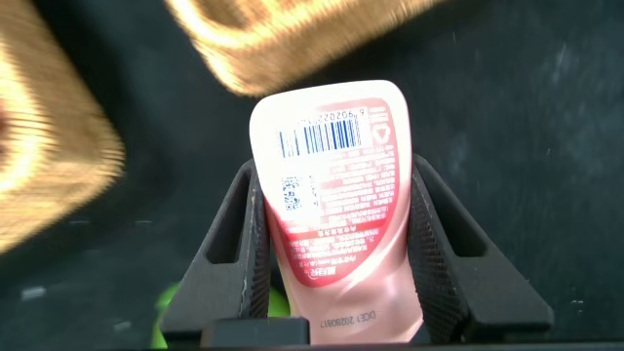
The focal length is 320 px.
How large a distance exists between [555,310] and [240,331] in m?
0.250

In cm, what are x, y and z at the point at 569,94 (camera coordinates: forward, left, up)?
(23.0, -19.5, 5.9)

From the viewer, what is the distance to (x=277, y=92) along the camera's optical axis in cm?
21.4

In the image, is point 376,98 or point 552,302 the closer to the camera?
point 376,98

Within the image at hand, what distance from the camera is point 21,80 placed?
0.136 meters

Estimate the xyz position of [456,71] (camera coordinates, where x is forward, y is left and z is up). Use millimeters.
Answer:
(225, -108, 74)

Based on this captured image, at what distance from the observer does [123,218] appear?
0.649 ft

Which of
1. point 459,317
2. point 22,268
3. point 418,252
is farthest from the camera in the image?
point 22,268

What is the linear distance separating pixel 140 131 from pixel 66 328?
12.9 cm

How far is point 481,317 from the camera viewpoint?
0.206ft

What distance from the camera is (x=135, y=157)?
0.201 m

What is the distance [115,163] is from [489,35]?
27.3cm

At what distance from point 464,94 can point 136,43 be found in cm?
22.8

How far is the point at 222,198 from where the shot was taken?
0.670 ft

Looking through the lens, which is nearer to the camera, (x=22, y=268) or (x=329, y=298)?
(x=329, y=298)

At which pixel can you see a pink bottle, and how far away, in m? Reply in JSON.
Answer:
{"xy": [335, 185], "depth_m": 0.098}

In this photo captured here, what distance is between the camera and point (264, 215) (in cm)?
10.3

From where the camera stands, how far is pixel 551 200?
22.3 centimetres
